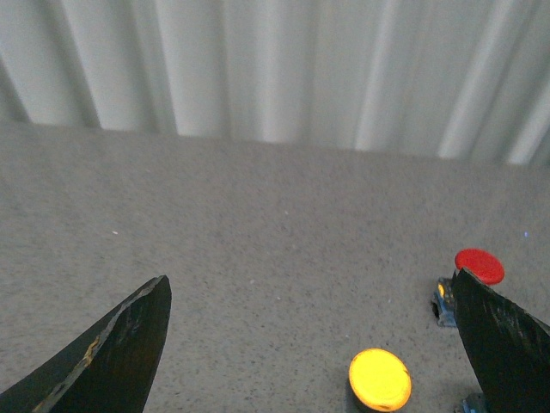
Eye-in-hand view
Input: If the image were rotated 180 degrees in its own plane, which side of the yellow button at x=381, y=383 would the red cap at x=482, y=262 be on, right or left?
Output: Left
Input: If the yellow button at x=381, y=383 is dragged toward the red cap at x=482, y=262, which side of the yellow button at x=381, y=383 trails, right or left?
Output: Left
